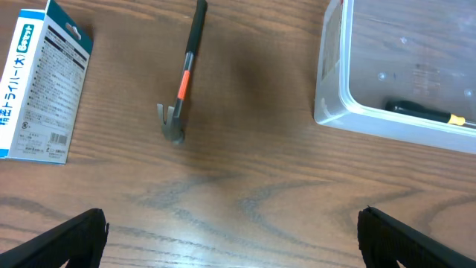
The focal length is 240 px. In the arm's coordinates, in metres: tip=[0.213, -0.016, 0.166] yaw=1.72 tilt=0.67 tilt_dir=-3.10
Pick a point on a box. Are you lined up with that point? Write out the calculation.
Box: at (42, 81)
Where the gripper would land if lowered vertically: (224, 197)
Error right in the image ≈ -0.171 m
Error up in the image ≈ 0.103 m
Image right, in the arm's axes = (cos(yaw), sin(yaw)) = (cos(1.72), sin(1.72)) = (-0.149, 0.989)
Image up, in the arm's axes = (-sin(yaw), cos(yaw)) = (-0.989, -0.149)
Move = error right * image right + error up * image up = -0.171 * (-0.149, 0.989) + 0.103 * (-0.989, -0.149) = (-0.076, -0.184) m
Goal = tip + move = (0.213, -0.016) + (-0.076, -0.184) = (0.137, -0.200) m
Length of the move = sqrt((-0.076)^2 + (-0.184)^2) = 0.199 m
Lined up (within 0.02 m)? 0.199 >= 0.02, so no
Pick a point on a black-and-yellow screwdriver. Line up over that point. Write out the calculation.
Black-and-yellow screwdriver: at (405, 107)
Where the gripper would land if lowered vertically: (224, 197)
Error right in the image ≈ 0.225 m
Error up in the image ≈ 0.111 m
Image right, in the arm's axes = (cos(yaw), sin(yaw)) = (cos(1.72), sin(1.72)) = (-0.149, 0.989)
Image up, in the arm's axes = (-sin(yaw), cos(yaw)) = (-0.989, -0.149)
Move = error right * image right + error up * image up = 0.225 * (-0.149, 0.989) + 0.111 * (-0.989, -0.149) = (-0.143, 0.206) m
Goal = tip + move = (0.213, -0.016) + (-0.143, 0.206) = (0.070, 0.190) m
Length of the move = sqrt((-0.143)^2 + 0.206^2) = 0.251 m
Already lined up (within 0.02 m)? 0.251 >= 0.02, so no
